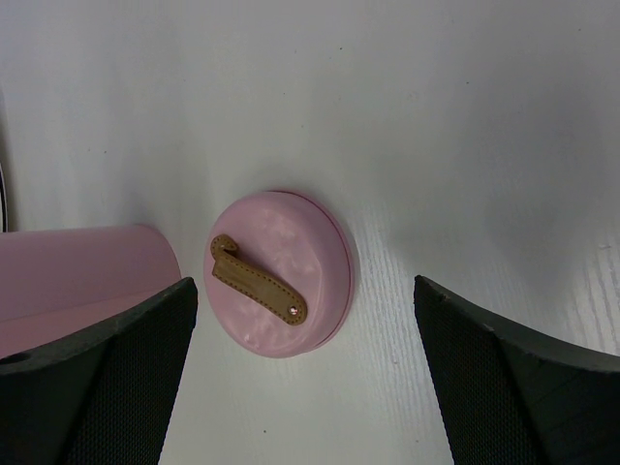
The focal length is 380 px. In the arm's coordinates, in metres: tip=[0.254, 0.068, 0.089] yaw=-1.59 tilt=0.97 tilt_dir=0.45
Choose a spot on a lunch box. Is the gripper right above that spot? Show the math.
Lunch box: pixel (78, 276)
Going straight down, the gripper lands at: (380, 264)
Gap right in the picture: about -0.180 m
Gap up in the picture: about -0.011 m
Picture right, in the arm's axes = (cos(yaw), sin(yaw)) = (cos(-1.59), sin(-1.59)) = (-0.019, -1.000)
Picture up, in the arm's axes = (-sin(yaw), cos(yaw)) = (1.000, -0.019)
Move = gap right * picture right + gap up * picture up = -0.180 * (-0.019, -1.000) + (-0.011) * (1.000, -0.019) = (-0.008, 0.180) m
Goal = tip + move = (0.254, 0.068) + (-0.008, 0.180) = (0.246, 0.248) m
Length of the move = sqrt((-0.008)^2 + 0.180^2) = 0.180 m
Lined up (within 0.02 m)? 0.180 >= 0.02, so no
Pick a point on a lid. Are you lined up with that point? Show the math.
Lid: pixel (282, 274)
Going straight down, the gripper lands at: (380, 264)
Gap right in the picture: about -0.052 m
Gap up in the picture: about -0.006 m
Picture right, in the arm's axes = (cos(yaw), sin(yaw)) = (cos(-1.59), sin(-1.59)) = (-0.019, -1.000)
Picture up, in the arm's axes = (-sin(yaw), cos(yaw)) = (1.000, -0.019)
Move = gap right * picture right + gap up * picture up = -0.052 * (-0.019, -1.000) + (-0.006) * (1.000, -0.019) = (-0.005, 0.052) m
Goal = tip + move = (0.254, 0.068) + (-0.005, 0.052) = (0.249, 0.120) m
Length of the move = sqrt((-0.005)^2 + 0.052^2) = 0.052 m
Lined up (within 0.02 m)? 0.052 >= 0.02, so no
